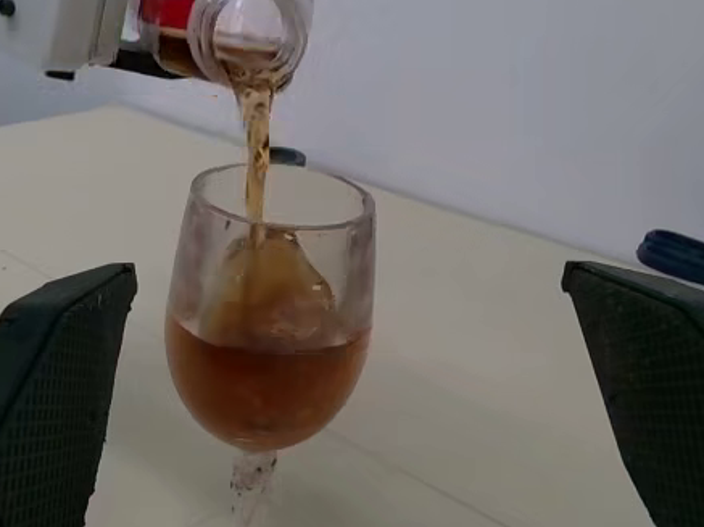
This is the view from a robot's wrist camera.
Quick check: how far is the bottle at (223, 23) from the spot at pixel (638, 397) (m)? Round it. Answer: ~0.15m.
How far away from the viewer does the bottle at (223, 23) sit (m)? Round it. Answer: ~0.18m.
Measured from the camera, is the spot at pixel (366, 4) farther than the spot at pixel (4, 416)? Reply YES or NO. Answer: YES.
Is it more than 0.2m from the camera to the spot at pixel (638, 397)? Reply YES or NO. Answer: NO.
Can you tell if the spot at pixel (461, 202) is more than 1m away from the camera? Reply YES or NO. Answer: NO.
